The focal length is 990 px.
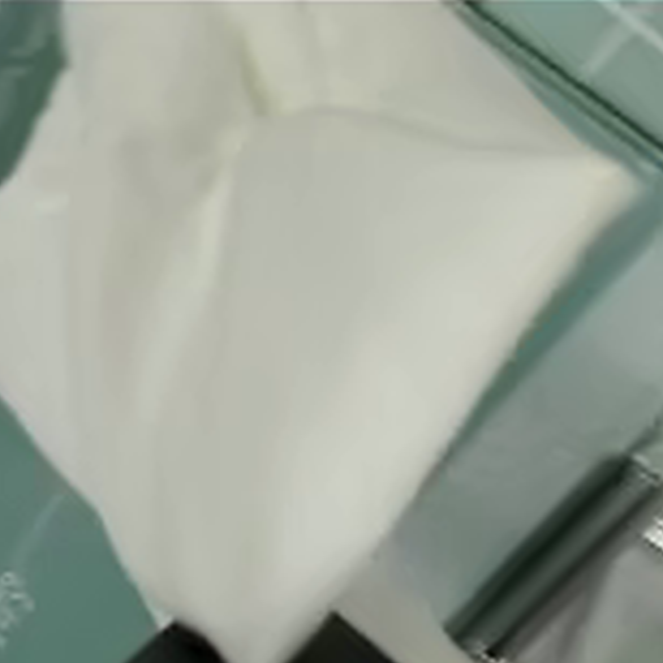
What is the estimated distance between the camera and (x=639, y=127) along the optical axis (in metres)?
0.406

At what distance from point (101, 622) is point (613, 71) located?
0.343 meters

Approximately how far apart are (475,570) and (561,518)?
47 mm

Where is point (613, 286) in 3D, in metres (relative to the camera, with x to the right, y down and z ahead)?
(0.115, -0.018, 0.420)

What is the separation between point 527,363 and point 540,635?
0.434 ft

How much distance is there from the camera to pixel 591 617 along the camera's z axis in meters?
0.457

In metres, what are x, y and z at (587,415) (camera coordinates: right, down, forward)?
(0.110, 0.037, 0.435)

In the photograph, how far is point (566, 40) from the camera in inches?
15.77

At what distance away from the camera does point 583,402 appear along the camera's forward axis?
1.423 feet

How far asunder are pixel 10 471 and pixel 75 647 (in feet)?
0.327

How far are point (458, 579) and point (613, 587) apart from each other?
6.9 cm

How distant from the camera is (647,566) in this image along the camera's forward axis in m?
0.447

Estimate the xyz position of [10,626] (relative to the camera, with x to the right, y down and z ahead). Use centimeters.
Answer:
(-16.6, 15.3, 49.0)

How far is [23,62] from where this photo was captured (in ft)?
1.390

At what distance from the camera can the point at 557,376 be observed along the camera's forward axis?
0.433m

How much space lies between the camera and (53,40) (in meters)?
0.420

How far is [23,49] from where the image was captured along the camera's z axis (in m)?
0.422
